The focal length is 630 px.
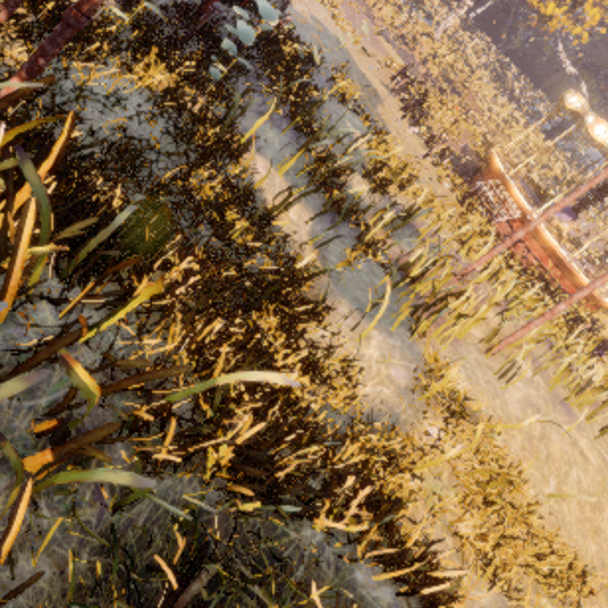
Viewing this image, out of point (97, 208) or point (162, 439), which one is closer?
point (162, 439)

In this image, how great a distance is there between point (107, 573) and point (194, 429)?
880mm

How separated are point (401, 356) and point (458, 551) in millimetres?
2790

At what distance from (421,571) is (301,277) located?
4.94 m

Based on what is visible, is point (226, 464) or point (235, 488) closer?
point (235, 488)

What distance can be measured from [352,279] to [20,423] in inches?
307

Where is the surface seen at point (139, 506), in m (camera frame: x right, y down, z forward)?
(-0.94, 1.12, 4.05)

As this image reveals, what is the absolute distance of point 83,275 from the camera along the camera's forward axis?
4.34 m

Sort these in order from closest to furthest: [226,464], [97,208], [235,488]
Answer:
[235,488] → [226,464] → [97,208]

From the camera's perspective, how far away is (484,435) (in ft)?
34.1

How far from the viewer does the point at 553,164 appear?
45.1 meters

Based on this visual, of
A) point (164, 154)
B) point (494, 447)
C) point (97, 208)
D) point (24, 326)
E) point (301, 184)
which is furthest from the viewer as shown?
point (301, 184)

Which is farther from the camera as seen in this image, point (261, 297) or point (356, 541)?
point (261, 297)

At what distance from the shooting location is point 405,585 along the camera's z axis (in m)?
5.18

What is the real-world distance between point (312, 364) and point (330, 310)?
165 centimetres

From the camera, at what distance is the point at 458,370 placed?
1036cm

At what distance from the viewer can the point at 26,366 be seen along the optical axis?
10.9ft

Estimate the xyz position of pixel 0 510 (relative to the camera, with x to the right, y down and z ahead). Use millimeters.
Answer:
(-1519, 991, 3563)

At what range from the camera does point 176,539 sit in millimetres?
4375

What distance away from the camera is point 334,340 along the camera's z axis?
9.61 m

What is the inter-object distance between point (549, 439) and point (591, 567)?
2.04 metres

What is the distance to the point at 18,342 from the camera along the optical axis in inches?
149

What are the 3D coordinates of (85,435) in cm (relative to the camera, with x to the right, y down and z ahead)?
(-99, 56, 314)
